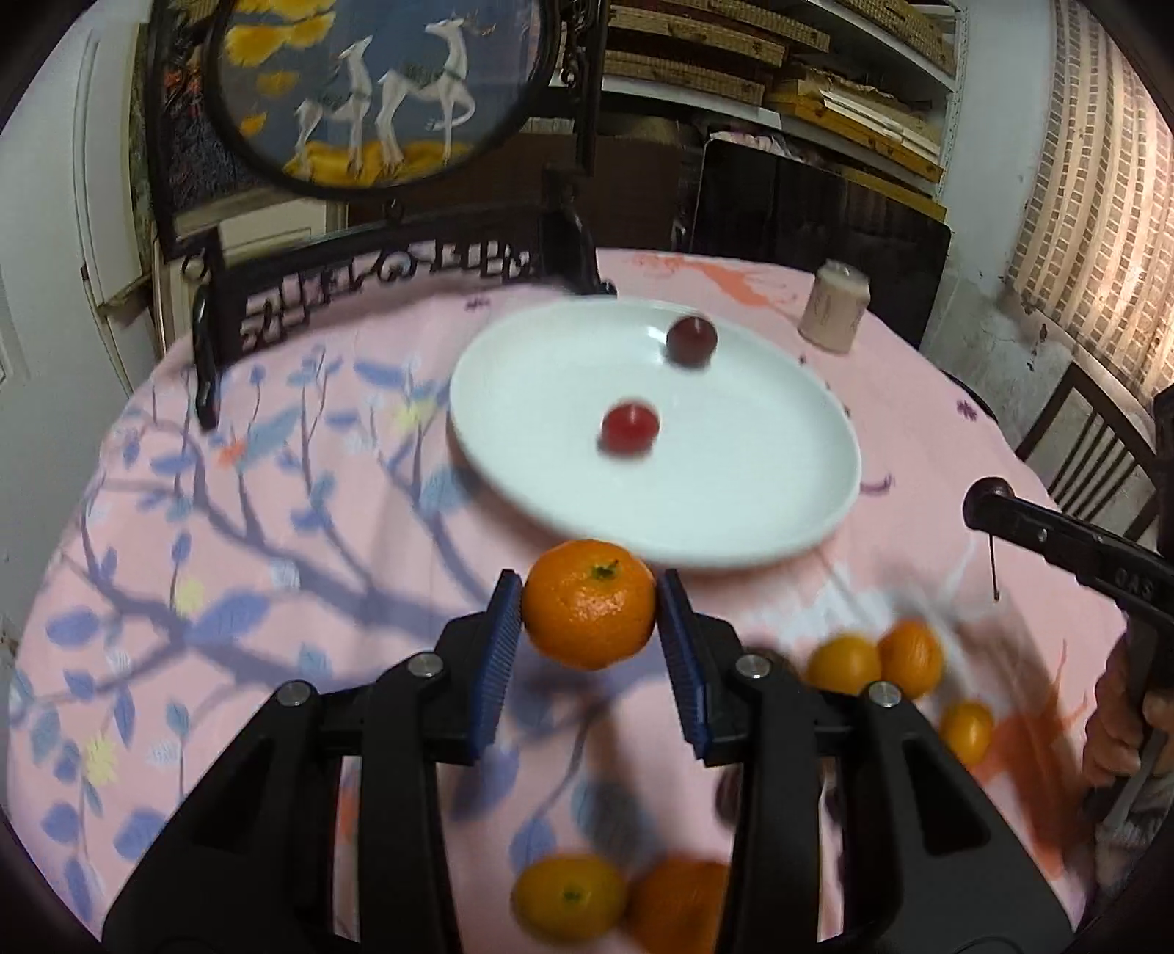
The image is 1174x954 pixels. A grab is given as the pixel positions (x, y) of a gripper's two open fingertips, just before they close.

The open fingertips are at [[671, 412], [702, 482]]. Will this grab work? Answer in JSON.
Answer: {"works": false, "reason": "misses"}

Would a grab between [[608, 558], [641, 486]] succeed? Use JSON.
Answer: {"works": false, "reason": "misses"}

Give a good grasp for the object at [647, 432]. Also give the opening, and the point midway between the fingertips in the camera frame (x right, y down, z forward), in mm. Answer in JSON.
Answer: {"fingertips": [[577, 443], [667, 437]], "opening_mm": 57, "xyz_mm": [22, -15, 268]}

